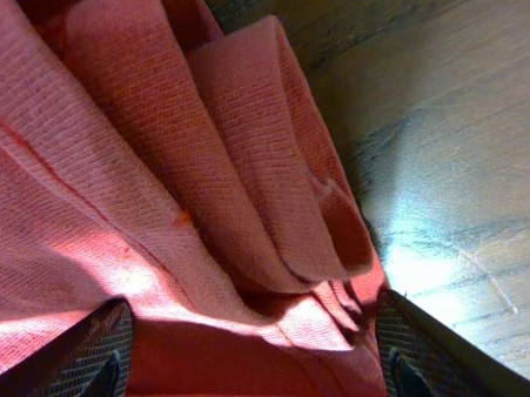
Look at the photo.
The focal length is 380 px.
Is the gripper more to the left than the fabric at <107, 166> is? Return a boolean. false
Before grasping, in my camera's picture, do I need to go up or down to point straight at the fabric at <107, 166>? up
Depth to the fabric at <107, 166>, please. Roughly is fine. 63 mm
